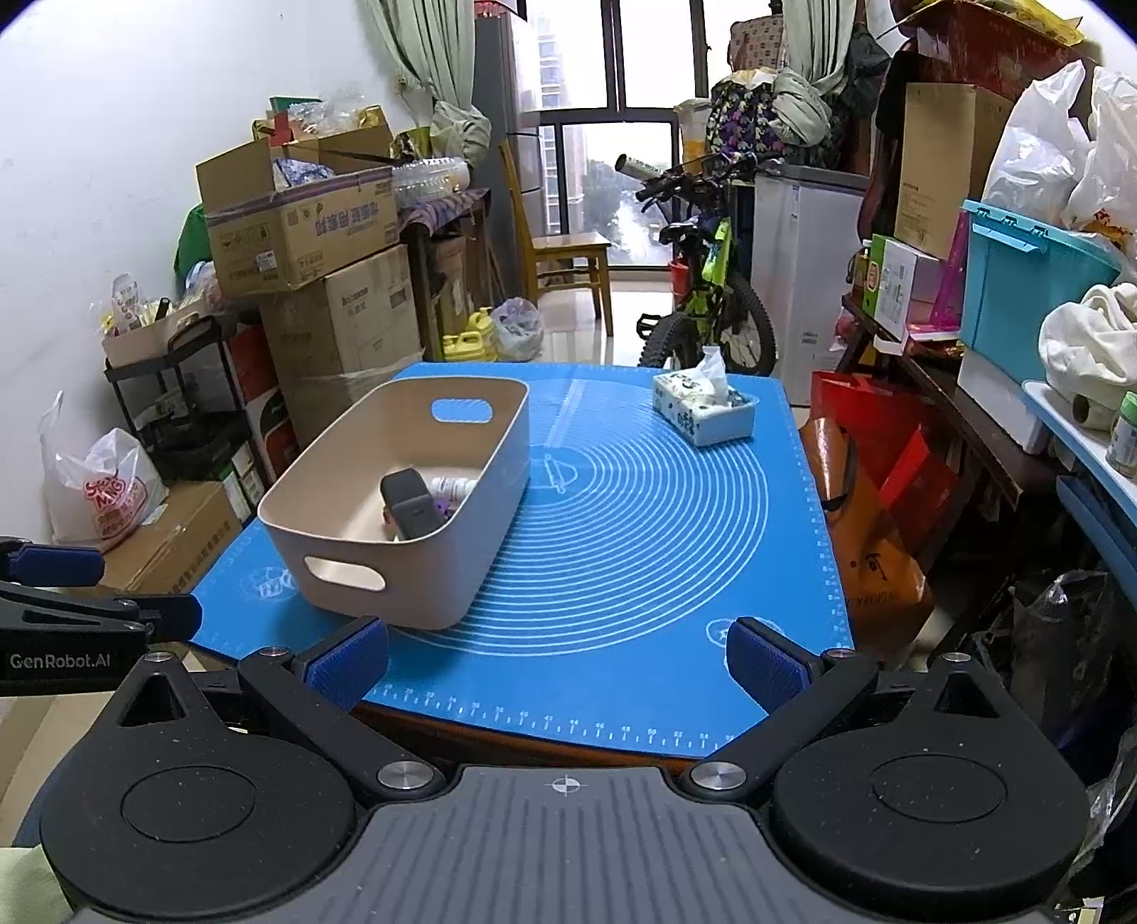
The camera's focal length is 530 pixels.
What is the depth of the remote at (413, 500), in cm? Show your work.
Actual size ≈ 5.1 cm
Endpoints: (388, 517), (429, 490)
Size in the image = √((429 − 388)² + (517 − 490)²) = 49 px
Depth = focal length × actual size / size in the image = 530 × 5.1 / 49 = 55.2 cm
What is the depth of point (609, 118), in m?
2.657
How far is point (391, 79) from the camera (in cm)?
163.5
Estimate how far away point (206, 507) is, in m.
1.063
